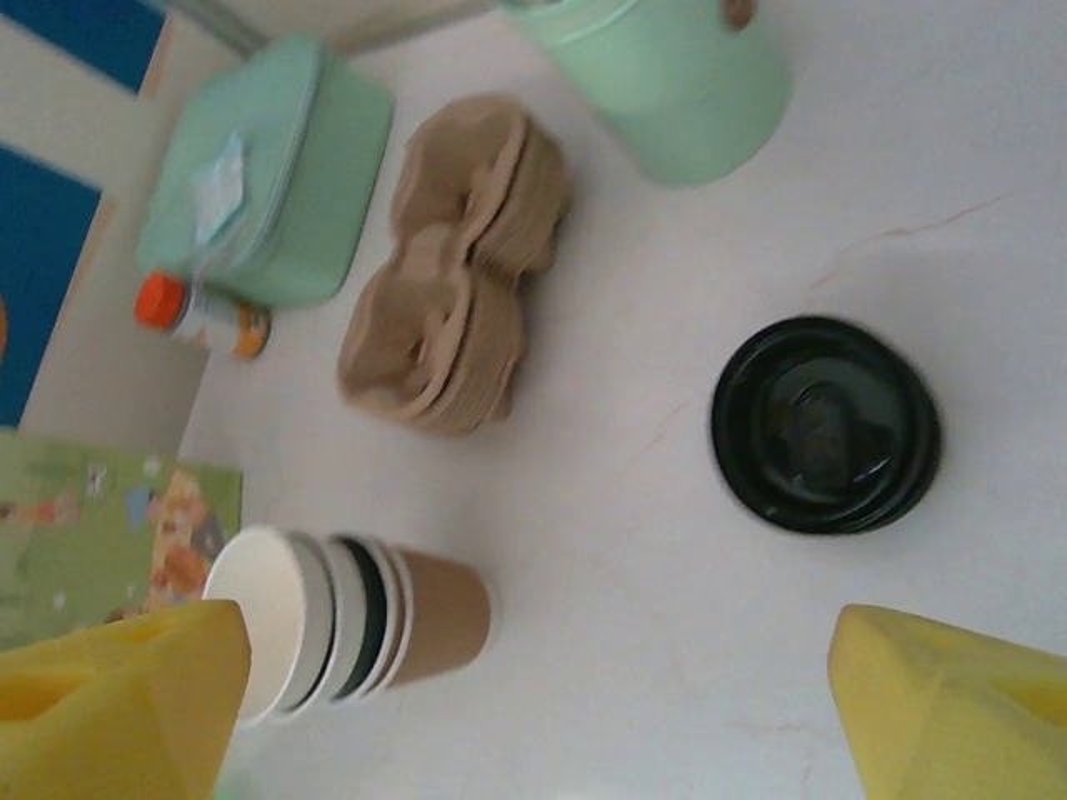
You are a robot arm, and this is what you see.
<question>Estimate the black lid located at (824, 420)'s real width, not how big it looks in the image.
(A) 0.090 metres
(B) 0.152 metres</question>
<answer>A</answer>
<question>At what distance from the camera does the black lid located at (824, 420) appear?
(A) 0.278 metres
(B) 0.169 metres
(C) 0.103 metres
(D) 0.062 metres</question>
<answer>A</answer>
